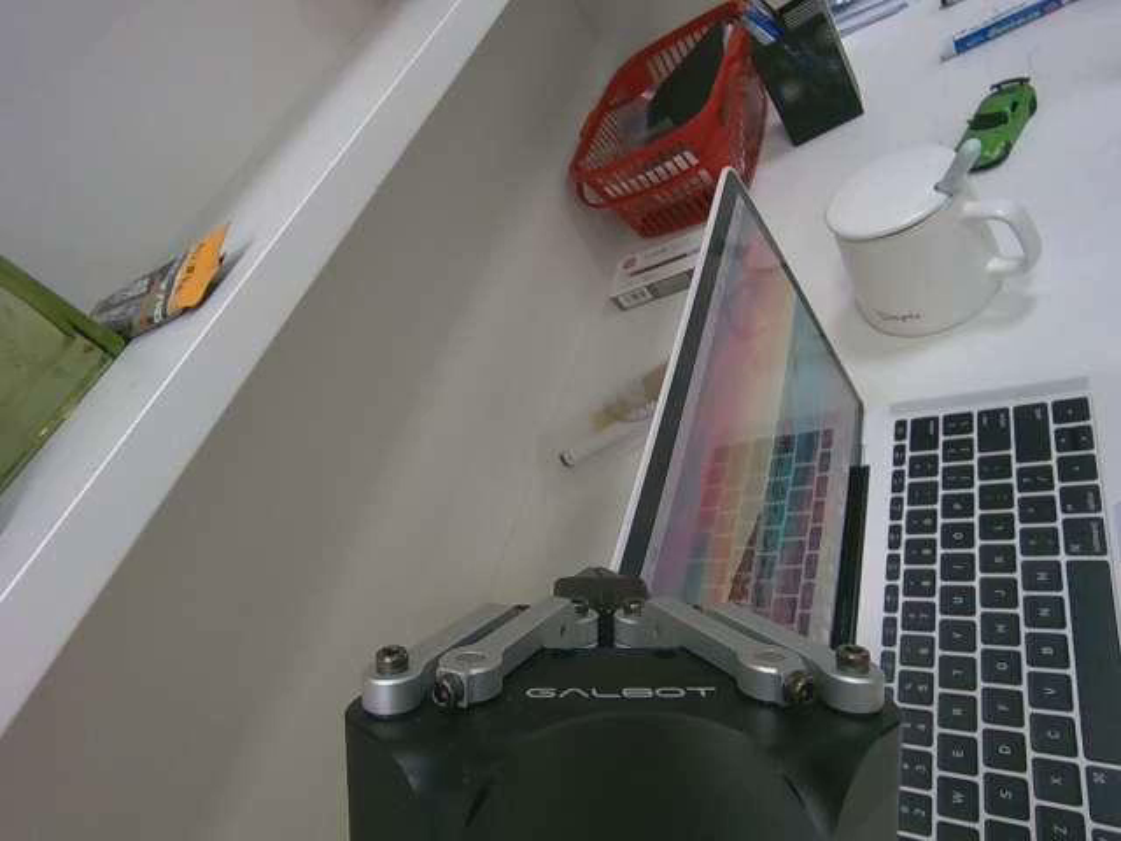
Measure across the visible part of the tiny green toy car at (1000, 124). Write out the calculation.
True size ~ 3.9 cm
Edges: (976, 110), (1018, 135)
Size in the image = sqrt((1018 - 976)**2 + (135 - 110)**2) = 49 px
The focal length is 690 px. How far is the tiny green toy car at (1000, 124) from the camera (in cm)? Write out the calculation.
Distance from the camera = focal length * true size / size in the image = 690 * 3.9 / 49 = 54.9 cm
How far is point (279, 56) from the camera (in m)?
0.502
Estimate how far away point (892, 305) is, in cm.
46.5
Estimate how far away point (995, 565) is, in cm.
35.1
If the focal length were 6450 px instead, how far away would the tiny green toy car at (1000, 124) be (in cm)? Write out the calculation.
Distance from the camera = focal length * true size / size in the image = 6450 * 3.9 / 49 = 513.4 cm
